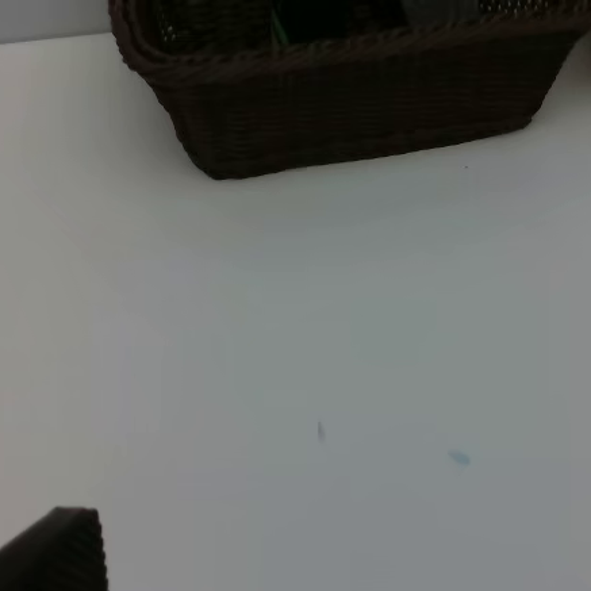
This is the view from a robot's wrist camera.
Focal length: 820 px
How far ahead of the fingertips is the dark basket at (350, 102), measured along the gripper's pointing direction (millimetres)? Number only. 420
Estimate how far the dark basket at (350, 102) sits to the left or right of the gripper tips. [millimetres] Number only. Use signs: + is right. -5
